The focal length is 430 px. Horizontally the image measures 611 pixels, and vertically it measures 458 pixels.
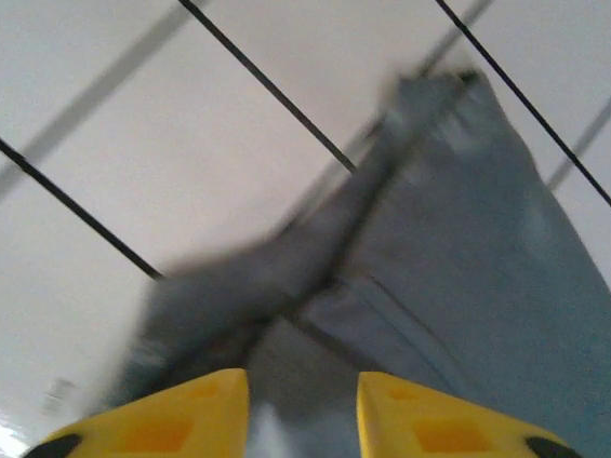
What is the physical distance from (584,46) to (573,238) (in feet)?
0.365

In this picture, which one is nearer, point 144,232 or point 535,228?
point 144,232

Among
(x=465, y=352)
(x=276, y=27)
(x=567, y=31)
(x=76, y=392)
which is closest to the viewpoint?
(x=76, y=392)

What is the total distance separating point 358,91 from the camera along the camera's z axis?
8.38 inches

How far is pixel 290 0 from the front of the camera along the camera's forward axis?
0.204m

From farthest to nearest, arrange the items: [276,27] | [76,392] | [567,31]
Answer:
[567,31] > [276,27] > [76,392]

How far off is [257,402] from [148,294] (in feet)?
0.219

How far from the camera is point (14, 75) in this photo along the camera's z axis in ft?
0.567

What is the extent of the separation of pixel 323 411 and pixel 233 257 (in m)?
0.080

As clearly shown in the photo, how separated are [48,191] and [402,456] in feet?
0.573

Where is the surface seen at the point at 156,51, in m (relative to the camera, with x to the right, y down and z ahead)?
(-0.066, -0.078, 0.188)

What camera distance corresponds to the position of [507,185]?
0.772 ft

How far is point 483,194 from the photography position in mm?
232

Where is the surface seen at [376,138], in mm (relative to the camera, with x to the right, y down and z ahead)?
(35, -45, 215)

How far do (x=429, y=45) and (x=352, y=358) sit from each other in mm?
164

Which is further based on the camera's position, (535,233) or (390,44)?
(535,233)

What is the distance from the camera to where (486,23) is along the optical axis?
233 millimetres

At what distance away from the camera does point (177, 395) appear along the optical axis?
3.02 inches

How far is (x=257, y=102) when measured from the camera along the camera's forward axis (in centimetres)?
20.0

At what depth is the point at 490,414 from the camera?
0.235ft

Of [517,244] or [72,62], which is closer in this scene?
[72,62]

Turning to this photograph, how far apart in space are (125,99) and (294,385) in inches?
5.72

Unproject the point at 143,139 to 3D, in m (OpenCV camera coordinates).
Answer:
(-0.071, -0.039, 0.186)
